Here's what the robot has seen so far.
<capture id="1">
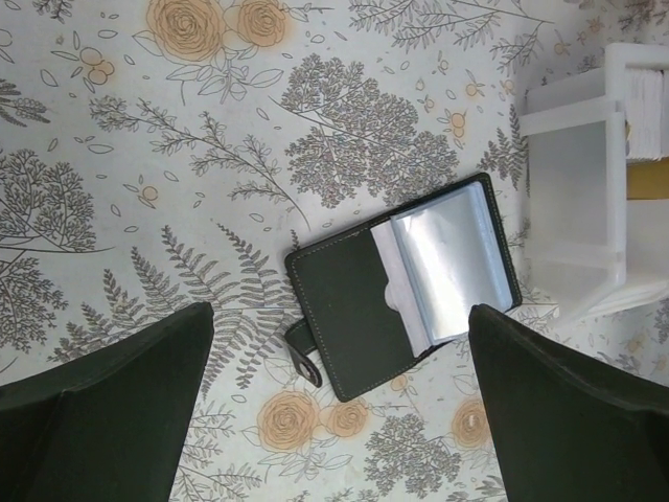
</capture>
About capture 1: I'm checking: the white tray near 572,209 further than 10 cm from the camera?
yes
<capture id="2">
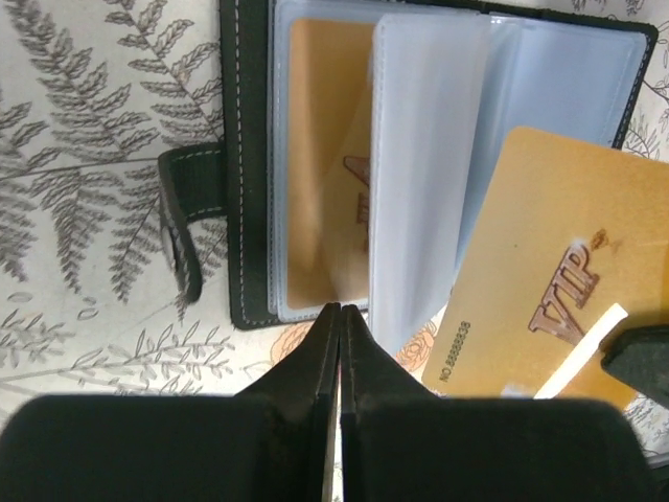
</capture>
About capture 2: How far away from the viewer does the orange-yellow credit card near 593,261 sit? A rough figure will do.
Close to 10 cm.
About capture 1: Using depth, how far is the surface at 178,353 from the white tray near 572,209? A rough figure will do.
The distance is about 26 cm.
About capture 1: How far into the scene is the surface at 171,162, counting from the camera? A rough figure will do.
Looks like 25 cm.
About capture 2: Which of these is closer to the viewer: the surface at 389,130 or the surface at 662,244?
the surface at 662,244
